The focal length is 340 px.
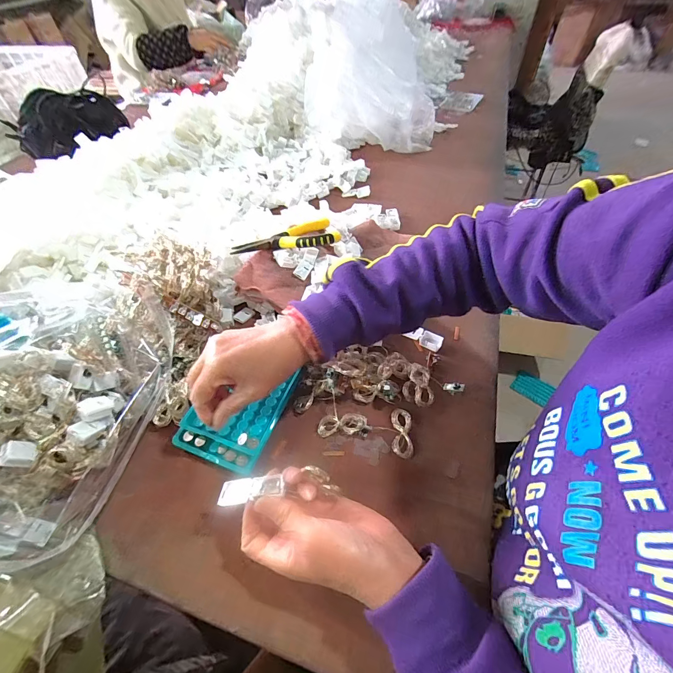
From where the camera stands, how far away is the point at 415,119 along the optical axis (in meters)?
0.782

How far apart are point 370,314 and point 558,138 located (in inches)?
72.18

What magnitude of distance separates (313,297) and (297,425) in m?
0.147

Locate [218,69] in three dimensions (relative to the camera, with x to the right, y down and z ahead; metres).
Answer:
(-0.446, -1.008, 1.302)

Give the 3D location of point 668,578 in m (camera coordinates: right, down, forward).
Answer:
(0.160, 0.117, 0.166)

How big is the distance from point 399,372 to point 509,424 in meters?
0.958

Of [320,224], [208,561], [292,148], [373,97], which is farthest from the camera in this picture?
[292,148]

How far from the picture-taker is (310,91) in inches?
29.72

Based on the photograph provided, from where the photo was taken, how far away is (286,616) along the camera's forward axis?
0.921ft

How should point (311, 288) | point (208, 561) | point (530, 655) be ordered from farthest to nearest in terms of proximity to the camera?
1. point (311, 288)
2. point (208, 561)
3. point (530, 655)

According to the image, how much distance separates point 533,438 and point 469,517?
0.094m

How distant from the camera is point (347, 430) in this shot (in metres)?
0.368

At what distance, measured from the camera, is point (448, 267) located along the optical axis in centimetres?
32.1

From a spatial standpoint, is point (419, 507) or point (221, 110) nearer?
point (419, 507)

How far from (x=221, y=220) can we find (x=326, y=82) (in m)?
0.385

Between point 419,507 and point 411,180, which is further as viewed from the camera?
point 411,180

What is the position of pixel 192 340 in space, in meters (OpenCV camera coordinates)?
(-0.183, 0.004, 0.437)

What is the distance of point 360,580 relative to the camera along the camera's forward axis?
233mm

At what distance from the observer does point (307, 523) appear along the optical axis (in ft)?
0.824

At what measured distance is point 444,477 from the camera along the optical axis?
13.37 inches

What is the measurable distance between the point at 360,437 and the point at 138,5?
5.799 ft

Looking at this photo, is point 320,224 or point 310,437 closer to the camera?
point 310,437

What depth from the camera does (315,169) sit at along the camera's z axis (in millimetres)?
734
